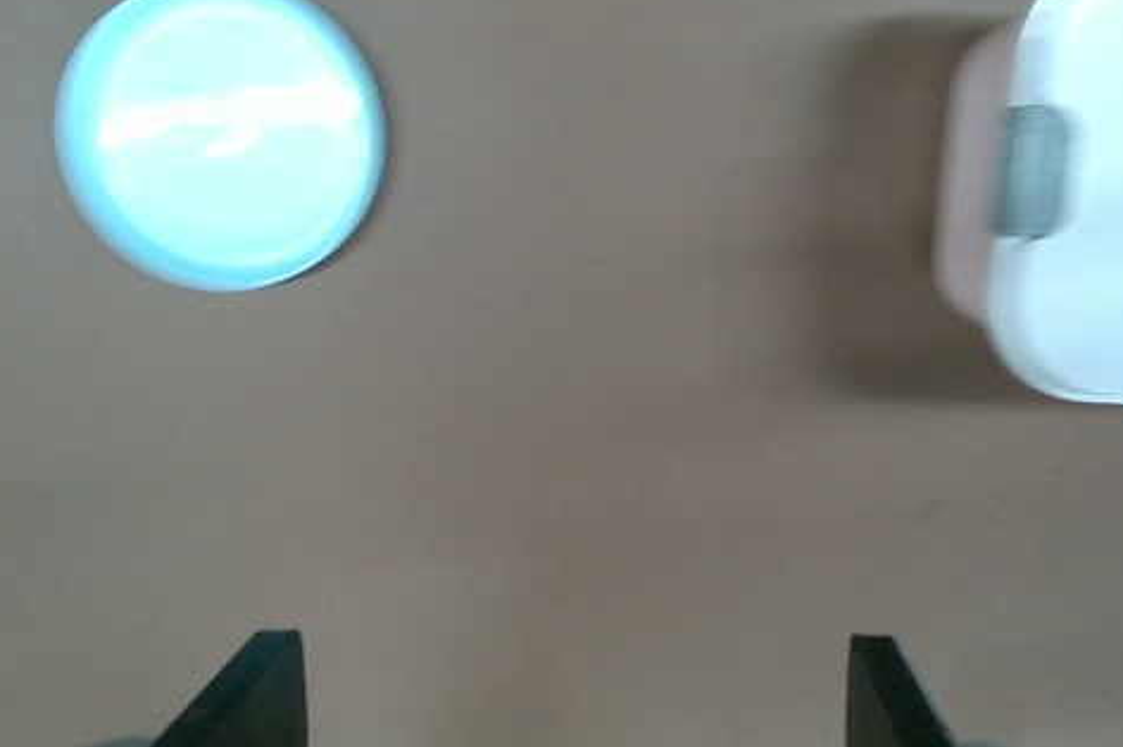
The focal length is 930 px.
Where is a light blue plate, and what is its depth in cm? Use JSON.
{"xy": [222, 139], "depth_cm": 56.4}
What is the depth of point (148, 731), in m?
0.641
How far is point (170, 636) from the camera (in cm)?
62.9
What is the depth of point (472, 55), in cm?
57.4
